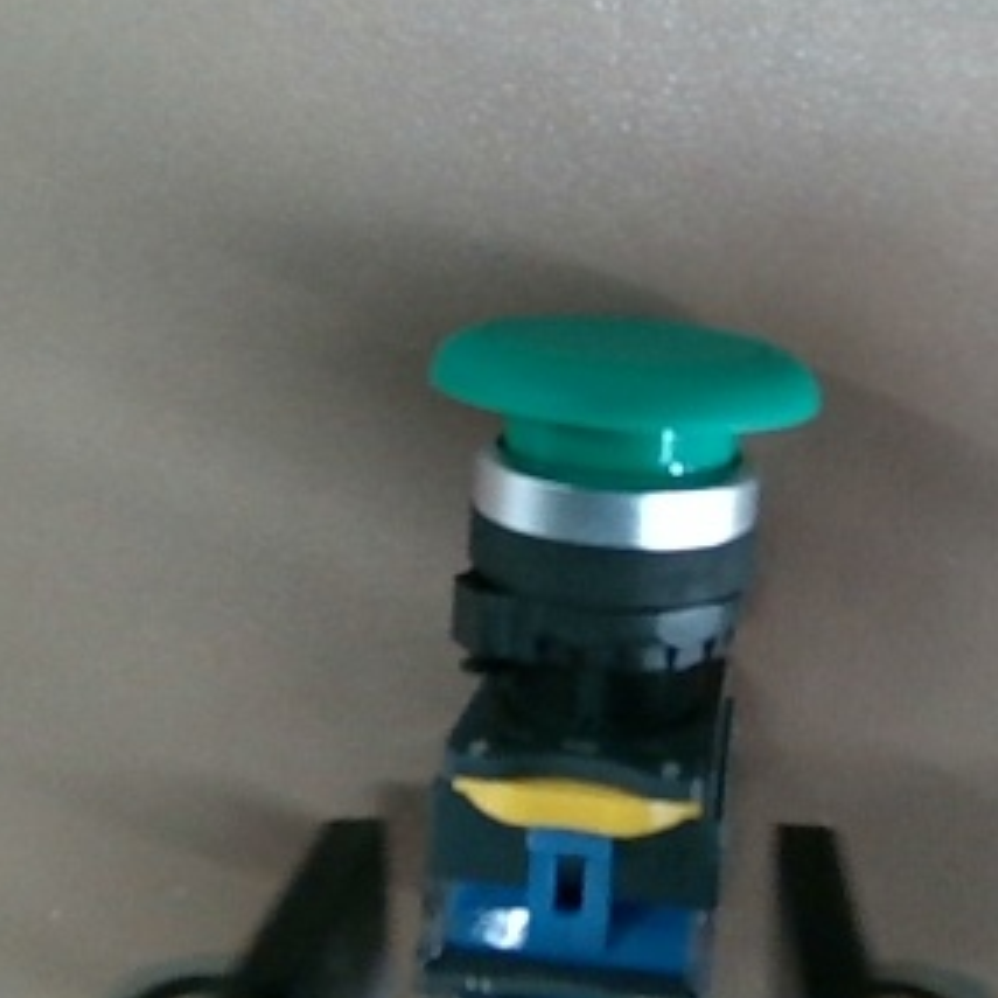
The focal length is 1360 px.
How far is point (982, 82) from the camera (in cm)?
14.8
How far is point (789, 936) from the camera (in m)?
0.138
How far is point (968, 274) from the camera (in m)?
0.151
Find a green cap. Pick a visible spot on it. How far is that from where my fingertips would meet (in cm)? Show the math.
Where the fingertips would meet: at (588, 905), depth ≈ 16.4 cm
Green cap: at (618, 404), depth ≈ 12.2 cm
Forward = object depth - fingertip depth = 12.2 - 16.4 = -4.2 cm
Right of the fingertips ≈ 0.5 cm
Down from the fingertips ≈ -6.0 cm
Distance = √(forward² + right² + down²) = √((-4.2)² + 0.5² + (-6.0)²) = 7.3 cm
